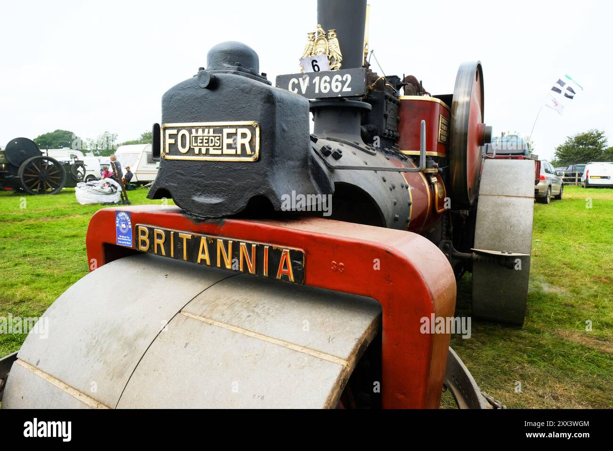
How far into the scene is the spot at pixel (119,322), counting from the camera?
Roughly 2.733 m

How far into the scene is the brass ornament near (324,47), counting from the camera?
Roughly 4.070 m

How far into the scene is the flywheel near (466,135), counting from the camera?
Roughly 4.669 m

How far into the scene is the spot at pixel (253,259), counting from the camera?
Roughly 2.662 m

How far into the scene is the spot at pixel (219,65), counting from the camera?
Roughly 2.824 m

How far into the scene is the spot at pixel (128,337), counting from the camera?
Roughly 2.655 m

